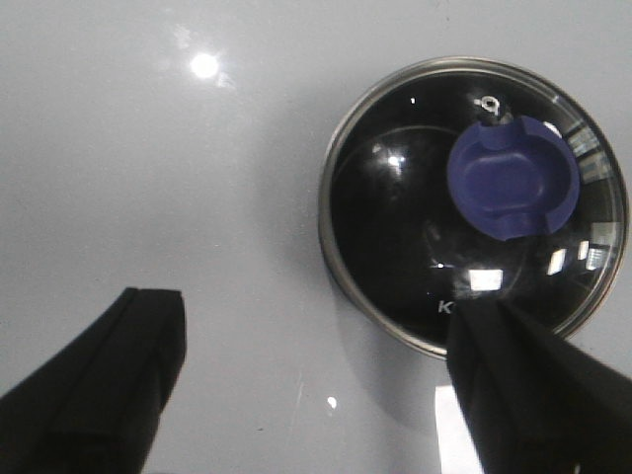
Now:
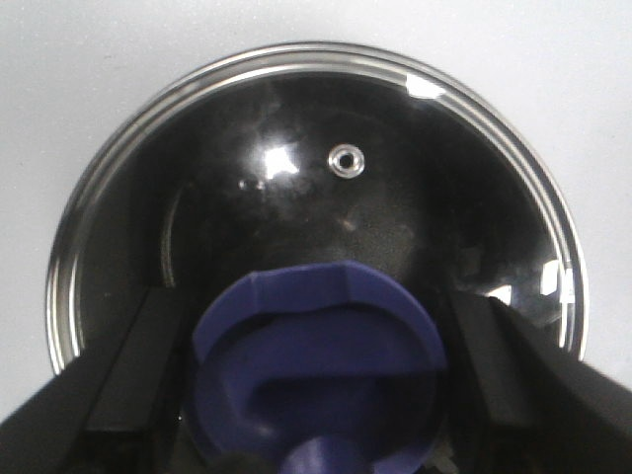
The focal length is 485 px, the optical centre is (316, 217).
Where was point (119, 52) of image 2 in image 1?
[293, 98]
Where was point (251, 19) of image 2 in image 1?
[374, 77]
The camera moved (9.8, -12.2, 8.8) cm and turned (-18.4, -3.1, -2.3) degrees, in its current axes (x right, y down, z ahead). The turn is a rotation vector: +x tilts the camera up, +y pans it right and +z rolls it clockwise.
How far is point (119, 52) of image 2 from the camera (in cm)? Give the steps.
In image 1: (293, 98)
Lens distortion: small
With the camera's turn undone = (293, 98) rotated by (18.4, 3.1, 2.3) degrees = (327, -88)
Parallax in x = 327 − 119 = 208 px
Pixels from centre = 327 − 316 = 11 px
Depth = (focal length × move right − pixels from centre × move ahead) / parallax = (485 × 9.8 − 11 × 8.8) / 208 = (4753 − 96.8) / 208 = 4656.2 / 208 = 22.4 cm
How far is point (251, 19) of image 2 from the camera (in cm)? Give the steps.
In image 1: (374, 77)
Lens distortion: small
With the camera's turn undone = (374, 77) rotated by (18.4, 3.1, 2.3) degrees = (423, -115)
Parallax in x = 423 − 251 = 172 px
Pixels from centre = 423 − 316 = 107 px
Depth = (focal length × move right − pixels from centre × move ahead) / parallax = (485 × 9.8 − 107 × 8.8) / 172 = (4753 − 941.6) / 172 = 3811.4 / 172 = 22.2 cm
